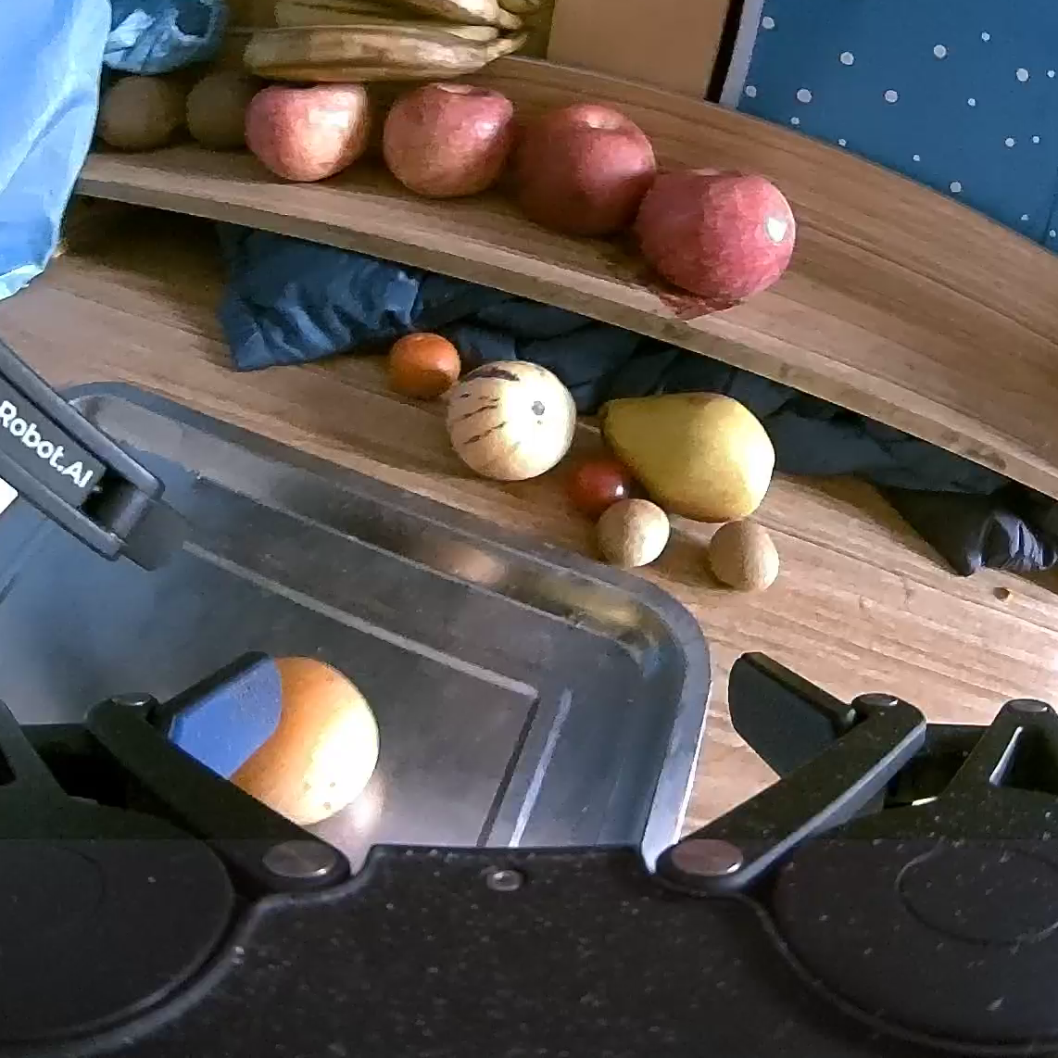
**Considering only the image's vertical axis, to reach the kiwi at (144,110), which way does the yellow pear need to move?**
up

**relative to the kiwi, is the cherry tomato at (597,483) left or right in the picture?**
right

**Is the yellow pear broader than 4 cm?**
Yes.

